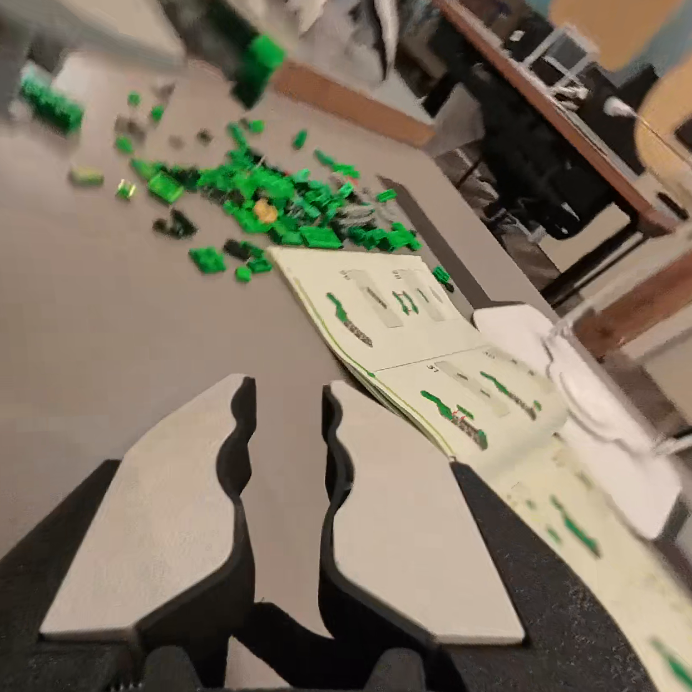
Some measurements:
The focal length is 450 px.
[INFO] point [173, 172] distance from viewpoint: 27.8 centimetres.
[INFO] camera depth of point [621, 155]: 247.1 centimetres.
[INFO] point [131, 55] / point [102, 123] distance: 18.0 centimetres.
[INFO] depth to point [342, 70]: 55.8 centimetres.
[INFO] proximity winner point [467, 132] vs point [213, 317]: Point [213, 317].
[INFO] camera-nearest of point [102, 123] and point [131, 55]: Point [131, 55].
